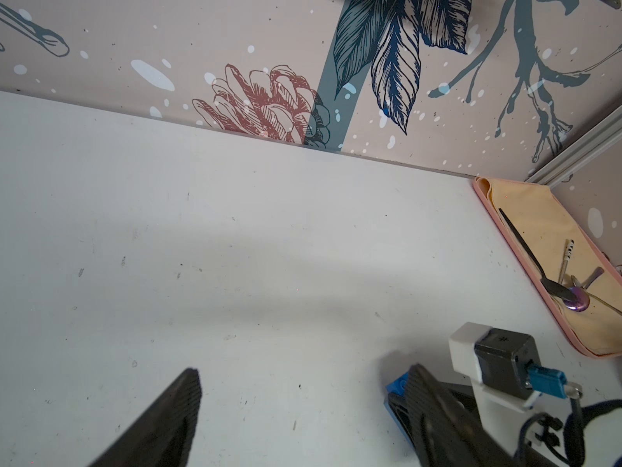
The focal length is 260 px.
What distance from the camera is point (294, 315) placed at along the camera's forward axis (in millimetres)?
326

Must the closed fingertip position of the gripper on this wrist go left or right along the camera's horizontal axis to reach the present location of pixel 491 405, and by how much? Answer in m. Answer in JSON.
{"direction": "right", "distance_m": 0.131}

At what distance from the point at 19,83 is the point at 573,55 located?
0.976 meters

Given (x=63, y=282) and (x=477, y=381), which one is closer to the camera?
(x=477, y=381)

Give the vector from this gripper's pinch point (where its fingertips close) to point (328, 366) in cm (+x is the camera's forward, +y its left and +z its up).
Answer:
(21.1, -2.3, -9.6)

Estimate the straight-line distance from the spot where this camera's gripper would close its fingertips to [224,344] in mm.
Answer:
218

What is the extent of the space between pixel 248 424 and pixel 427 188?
50.9 centimetres

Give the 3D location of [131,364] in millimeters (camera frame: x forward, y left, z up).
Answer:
(248, 174, -119)

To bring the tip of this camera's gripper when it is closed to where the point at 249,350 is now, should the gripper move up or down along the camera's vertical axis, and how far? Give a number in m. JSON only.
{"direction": "down", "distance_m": 0.072}

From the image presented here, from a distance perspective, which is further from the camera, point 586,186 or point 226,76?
point 586,186

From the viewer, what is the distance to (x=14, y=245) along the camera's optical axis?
0.267 meters

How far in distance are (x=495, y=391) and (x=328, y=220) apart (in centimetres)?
28.8

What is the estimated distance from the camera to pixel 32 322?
0.785 feet

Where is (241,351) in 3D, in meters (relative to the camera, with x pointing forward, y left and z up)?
(0.285, 0.076, -0.120)

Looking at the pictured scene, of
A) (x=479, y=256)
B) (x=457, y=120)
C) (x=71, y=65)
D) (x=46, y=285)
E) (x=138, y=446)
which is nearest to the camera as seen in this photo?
(x=138, y=446)

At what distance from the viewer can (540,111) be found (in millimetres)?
605

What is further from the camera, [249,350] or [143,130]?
[143,130]

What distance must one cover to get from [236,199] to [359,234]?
0.203 metres

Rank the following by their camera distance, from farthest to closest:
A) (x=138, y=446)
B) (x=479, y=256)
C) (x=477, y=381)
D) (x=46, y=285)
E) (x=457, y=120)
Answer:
1. (x=457, y=120)
2. (x=479, y=256)
3. (x=46, y=285)
4. (x=477, y=381)
5. (x=138, y=446)

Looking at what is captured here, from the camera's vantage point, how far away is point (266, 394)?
27.3 centimetres

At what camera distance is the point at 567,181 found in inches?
26.94

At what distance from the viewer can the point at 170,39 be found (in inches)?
15.24

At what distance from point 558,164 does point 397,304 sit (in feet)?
2.120

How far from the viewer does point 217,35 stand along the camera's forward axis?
15.56 inches

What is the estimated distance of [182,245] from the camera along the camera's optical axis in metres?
0.327

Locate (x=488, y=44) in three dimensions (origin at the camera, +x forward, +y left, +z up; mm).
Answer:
(476, -317, 317)

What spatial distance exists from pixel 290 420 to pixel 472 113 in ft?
2.106
